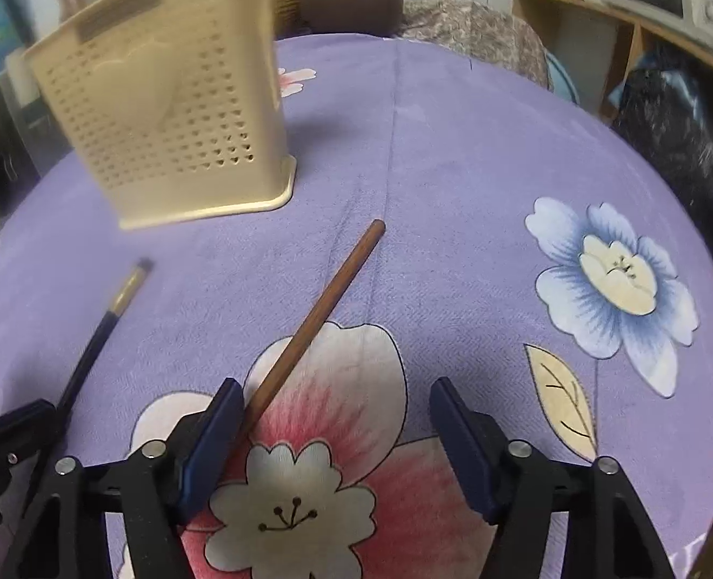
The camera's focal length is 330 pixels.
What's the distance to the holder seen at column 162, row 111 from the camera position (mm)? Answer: Roughly 140 millimetres.
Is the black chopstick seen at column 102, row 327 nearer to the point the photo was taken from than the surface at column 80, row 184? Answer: Yes.
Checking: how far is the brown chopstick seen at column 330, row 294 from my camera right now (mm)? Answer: 151 millimetres.
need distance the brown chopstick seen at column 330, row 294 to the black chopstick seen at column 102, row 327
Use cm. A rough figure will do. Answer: The distance is about 13 centimetres.
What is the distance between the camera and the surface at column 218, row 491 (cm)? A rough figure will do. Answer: About 10 centimetres.
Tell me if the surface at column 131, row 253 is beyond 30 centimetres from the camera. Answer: No.
